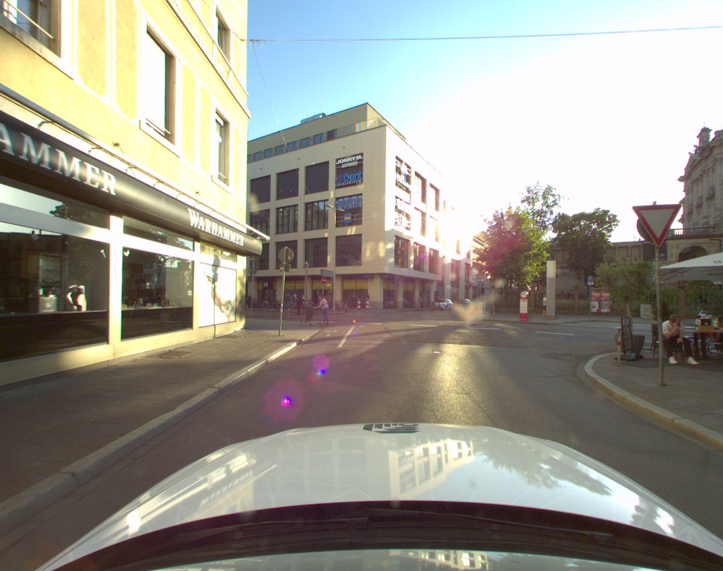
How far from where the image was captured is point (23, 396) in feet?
16.4

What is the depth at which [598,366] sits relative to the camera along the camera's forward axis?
24.9ft

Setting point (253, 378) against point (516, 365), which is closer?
point (253, 378)

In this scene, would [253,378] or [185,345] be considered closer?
[253,378]

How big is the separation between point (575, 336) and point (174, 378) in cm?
1362

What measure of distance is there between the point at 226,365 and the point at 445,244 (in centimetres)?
5047

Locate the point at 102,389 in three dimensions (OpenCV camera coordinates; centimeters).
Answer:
(-387, 156, 540)

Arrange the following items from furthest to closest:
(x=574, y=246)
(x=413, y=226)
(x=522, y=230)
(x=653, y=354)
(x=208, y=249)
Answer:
(x=574, y=246)
(x=413, y=226)
(x=522, y=230)
(x=208, y=249)
(x=653, y=354)

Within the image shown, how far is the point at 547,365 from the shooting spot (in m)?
7.67

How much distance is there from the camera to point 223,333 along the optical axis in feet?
40.1

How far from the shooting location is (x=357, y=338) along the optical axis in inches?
484

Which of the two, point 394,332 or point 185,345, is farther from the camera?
point 394,332

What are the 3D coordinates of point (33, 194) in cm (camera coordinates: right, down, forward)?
(-546, -150, 619)

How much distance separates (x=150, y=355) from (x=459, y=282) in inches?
2269

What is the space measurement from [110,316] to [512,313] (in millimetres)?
29220

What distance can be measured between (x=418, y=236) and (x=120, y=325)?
3757 centimetres

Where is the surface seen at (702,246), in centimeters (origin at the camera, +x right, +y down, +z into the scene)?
(3753, -418, 3470)

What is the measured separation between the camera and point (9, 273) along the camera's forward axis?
10.0 meters

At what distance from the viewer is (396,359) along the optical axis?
26.5 feet

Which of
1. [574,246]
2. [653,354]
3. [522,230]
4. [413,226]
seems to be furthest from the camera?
[574,246]

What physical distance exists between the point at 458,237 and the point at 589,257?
24.2 m

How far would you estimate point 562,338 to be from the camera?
12213 millimetres

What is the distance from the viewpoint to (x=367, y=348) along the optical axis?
993 centimetres
